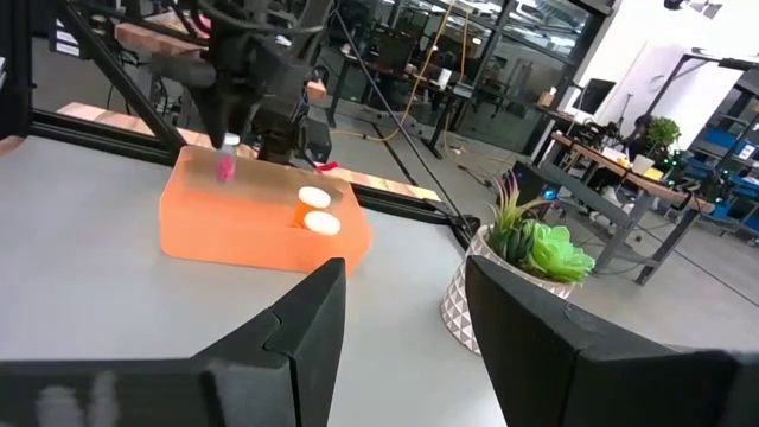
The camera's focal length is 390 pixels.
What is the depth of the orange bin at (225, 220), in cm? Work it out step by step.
Actual size ~ 24.3 cm
Edges: (161, 199), (367, 225)
Size in the image = sqrt((367 - 161)**2 + (225 - 199)**2) = 208 px
Depth = focal length * actual size / size in the image = 390 * 24.3 / 208 = 45.6 cm
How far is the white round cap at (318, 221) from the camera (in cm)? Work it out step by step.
Actual size ~ 4.6 cm
Edges: (305, 217), (339, 228)
Size in the image = sqrt((339 - 305)**2 + (228 - 217)**2) = 36 px
Depth = focal length * actual size / size in the image = 390 * 4.6 / 36 = 49.8 cm
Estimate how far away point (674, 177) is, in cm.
285.6
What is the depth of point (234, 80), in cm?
40.4
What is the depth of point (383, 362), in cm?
40.3
